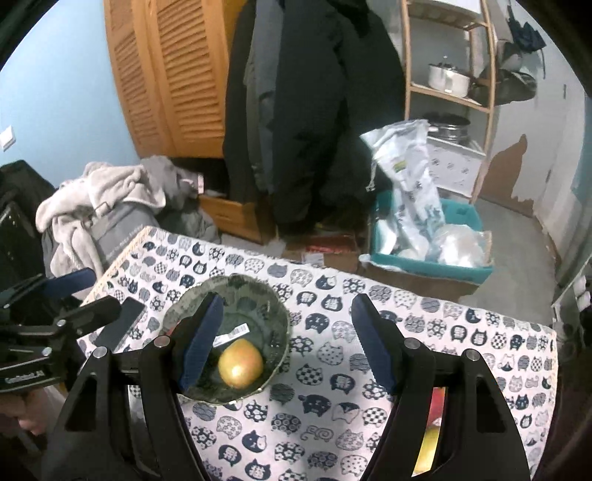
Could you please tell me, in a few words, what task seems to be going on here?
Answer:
Picking up and placing tabletop objects
Compared to the point at (312, 100), how much farther from the lens is the point at (297, 228)?
Answer:
about 47.3cm
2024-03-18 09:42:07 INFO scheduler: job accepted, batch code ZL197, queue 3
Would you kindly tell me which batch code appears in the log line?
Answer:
ZL197
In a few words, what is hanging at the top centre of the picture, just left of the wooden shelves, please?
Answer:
Dark jackets or coats
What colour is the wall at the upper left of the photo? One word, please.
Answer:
Blue
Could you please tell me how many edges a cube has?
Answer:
12 edges
Of the two, the point at (315, 329) and the plate near (258, 296), which is closest to the camera?
Answer:
the point at (315, 329)
